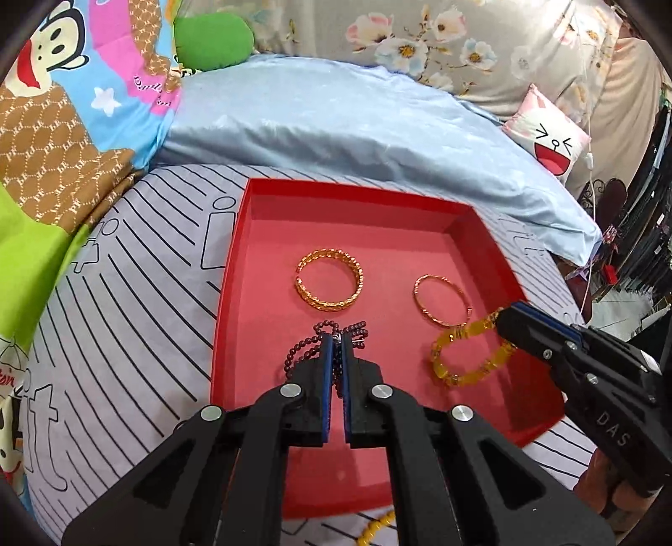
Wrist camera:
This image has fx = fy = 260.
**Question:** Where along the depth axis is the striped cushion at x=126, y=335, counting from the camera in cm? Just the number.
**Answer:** 15

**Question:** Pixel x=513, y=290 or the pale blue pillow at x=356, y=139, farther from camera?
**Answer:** pale blue pillow at x=356, y=139

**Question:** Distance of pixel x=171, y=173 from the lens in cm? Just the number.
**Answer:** 27

